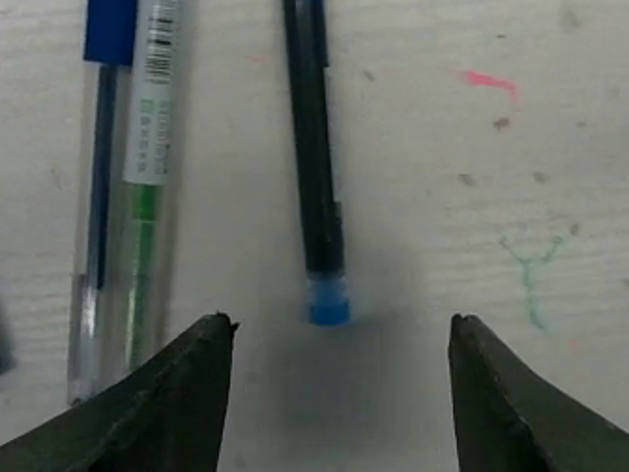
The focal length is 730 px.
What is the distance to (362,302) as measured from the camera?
0.174 m

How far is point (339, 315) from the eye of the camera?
0.170 metres

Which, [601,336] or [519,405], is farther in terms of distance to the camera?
[601,336]

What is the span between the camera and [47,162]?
167 millimetres

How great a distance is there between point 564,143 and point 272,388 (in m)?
0.091

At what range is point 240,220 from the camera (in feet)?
0.559

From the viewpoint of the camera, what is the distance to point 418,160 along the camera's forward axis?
16.9 centimetres

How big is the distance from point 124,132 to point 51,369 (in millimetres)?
58

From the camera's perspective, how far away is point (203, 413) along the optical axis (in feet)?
0.410

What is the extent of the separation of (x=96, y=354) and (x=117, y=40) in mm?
71

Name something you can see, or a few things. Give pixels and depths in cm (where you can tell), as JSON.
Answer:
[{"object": "clear pen", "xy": [105, 92]}, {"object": "dark blue pen", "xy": [307, 92], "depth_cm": 15.9}, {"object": "green pen", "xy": [161, 53], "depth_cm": 15.8}]

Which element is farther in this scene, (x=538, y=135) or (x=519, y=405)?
(x=538, y=135)

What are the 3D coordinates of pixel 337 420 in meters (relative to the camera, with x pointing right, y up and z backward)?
(0.006, -0.045, -0.179)

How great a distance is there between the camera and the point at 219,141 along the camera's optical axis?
16.7 cm

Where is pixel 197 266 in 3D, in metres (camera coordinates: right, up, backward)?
(-0.026, -0.007, -0.172)

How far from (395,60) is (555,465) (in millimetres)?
110

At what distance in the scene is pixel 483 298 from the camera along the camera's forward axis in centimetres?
17.5
